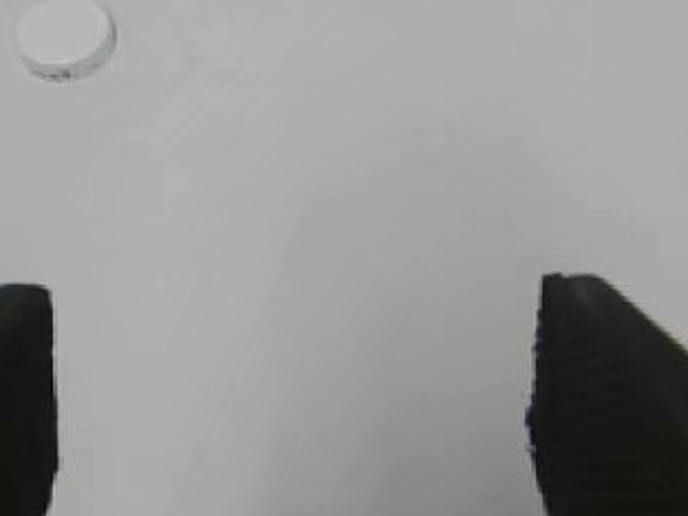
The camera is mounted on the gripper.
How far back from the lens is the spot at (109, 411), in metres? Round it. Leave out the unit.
0.35
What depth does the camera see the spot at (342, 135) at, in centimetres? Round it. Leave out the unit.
41
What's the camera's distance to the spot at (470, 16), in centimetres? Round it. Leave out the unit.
44
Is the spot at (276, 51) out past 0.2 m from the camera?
yes
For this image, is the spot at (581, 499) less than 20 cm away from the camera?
yes
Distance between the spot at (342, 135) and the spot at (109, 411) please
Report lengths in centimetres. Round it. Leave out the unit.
13
